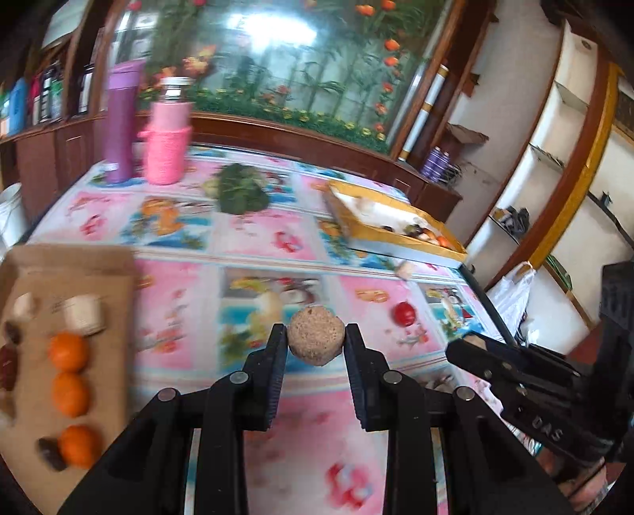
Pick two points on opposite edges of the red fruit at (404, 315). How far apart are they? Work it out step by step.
Physical size ≈ 3.1 cm
Edge pixels: (398, 303), (410, 326)
Apparent size = √((410 - 398)² + (326 - 303)²) = 26 px
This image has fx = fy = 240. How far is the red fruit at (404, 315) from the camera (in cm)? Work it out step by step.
Depth = focal length · physical size / apparent size = 240 · 3.1 / 26 = 28.6 cm
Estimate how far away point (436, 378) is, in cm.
24.1
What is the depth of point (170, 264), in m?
0.237
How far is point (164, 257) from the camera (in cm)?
24.0
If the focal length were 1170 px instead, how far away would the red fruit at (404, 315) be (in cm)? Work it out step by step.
Depth = focal length · physical size / apparent size = 1170 · 3.1 / 26 = 139.5 cm
